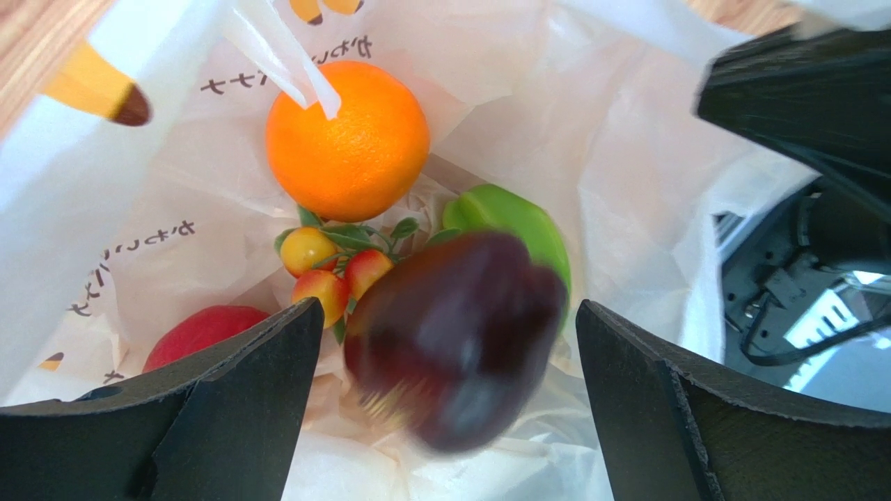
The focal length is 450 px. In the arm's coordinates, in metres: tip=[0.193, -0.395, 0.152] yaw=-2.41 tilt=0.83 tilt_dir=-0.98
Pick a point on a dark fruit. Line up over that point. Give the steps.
Dark fruit: at (454, 339)
Where the gripper would land: (449, 312)
Gap right in the image: about 0.000 m
Gap up in the image: about -0.007 m
Image right, in the arm's axes = (cos(yaw), sin(yaw)) = (cos(-2.41), sin(-2.41)) = (-0.744, -0.668)
Image up, in the arm's axes = (-sin(yaw), cos(yaw)) = (0.668, -0.744)
Move = gap right * image right + gap up * image up = 0.000 * (-0.744, -0.668) + (-0.007) * (0.668, -0.744) = (-0.005, 0.005) m
New position = tip + move = (0.193, -0.395) + (-0.005, 0.005) = (0.188, -0.390) m
Distance to move = sqrt((-0.005)^2 + 0.005^2) = 0.007 m
Lined up to begin with (within 0.02 m)? 0.007 < 0.02, so yes
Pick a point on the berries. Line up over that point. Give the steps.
Berries: at (324, 277)
Where the gripper would land: (449, 312)
Gap right in the image: about -0.046 m
Gap up in the image: about 0.006 m
Image right, in the arm's axes = (cos(yaw), sin(yaw)) = (cos(-2.41), sin(-2.41)) = (-0.744, -0.668)
Image up, in the arm's axes = (-sin(yaw), cos(yaw)) = (0.668, -0.744)
Move = gap right * image right + gap up * image up = -0.046 * (-0.744, -0.668) + 0.006 * (0.668, -0.744) = (0.038, 0.026) m
New position = tip + move = (0.193, -0.395) + (0.038, 0.026) = (0.231, -0.369) m
Distance to move = sqrt(0.038^2 + 0.026^2) = 0.046 m
Lined up to begin with (within 0.02 m)? 0.046 >= 0.02, so no
